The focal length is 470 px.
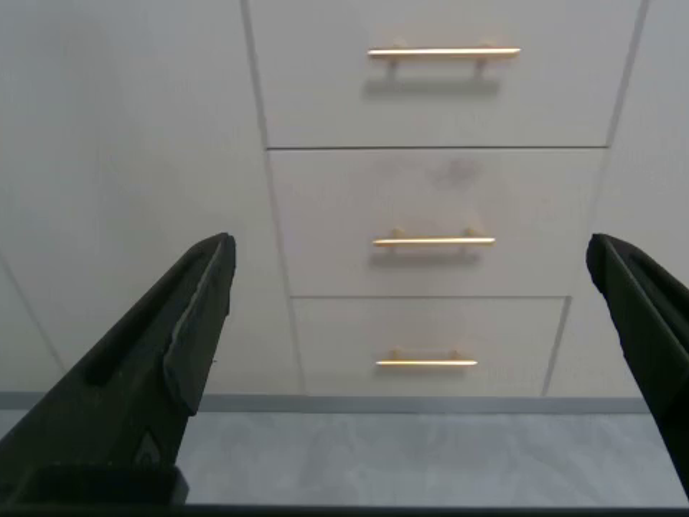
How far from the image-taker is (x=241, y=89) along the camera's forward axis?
537 mm

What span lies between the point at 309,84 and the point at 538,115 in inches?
10.66

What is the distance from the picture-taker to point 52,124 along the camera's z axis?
1.916ft

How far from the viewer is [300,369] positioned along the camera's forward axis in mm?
814

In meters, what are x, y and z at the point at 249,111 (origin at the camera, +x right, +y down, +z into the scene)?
(-0.109, -0.170, 0.552)

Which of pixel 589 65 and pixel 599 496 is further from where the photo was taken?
pixel 599 496

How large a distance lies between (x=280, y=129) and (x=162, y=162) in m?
0.158

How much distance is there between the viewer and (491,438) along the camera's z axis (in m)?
0.817

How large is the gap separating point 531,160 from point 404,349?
368 millimetres

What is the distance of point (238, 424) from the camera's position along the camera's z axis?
86.1 cm

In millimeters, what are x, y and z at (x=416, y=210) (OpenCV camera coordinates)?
(97, -64, 620)

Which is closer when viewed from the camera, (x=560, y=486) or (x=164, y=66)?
(x=164, y=66)

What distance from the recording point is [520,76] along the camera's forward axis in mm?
516

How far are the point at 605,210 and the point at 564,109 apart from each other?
6.32 inches

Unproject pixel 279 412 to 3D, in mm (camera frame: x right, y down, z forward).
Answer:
(-118, 284, 872)

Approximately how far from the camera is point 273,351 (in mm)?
786

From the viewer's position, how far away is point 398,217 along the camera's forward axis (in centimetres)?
62.7

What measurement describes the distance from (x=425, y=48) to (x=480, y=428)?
2.132 feet

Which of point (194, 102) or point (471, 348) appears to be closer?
point (194, 102)

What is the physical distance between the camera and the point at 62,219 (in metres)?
0.664

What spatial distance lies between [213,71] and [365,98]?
0.170 meters
